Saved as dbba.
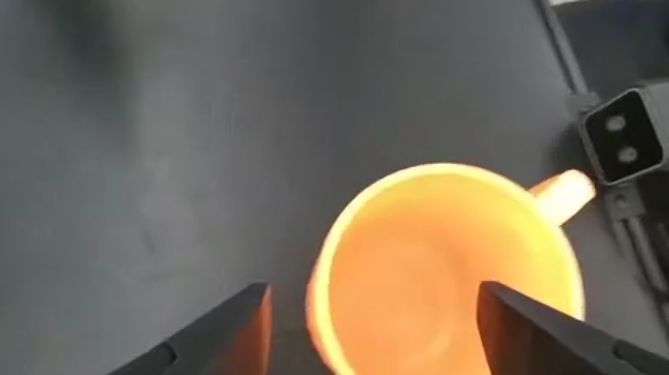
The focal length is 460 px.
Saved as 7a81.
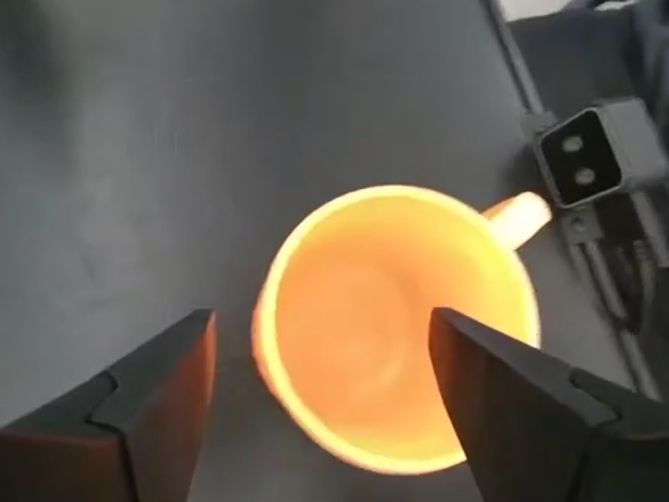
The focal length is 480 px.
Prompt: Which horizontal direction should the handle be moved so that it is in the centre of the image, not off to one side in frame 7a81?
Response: left

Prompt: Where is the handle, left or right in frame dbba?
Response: right

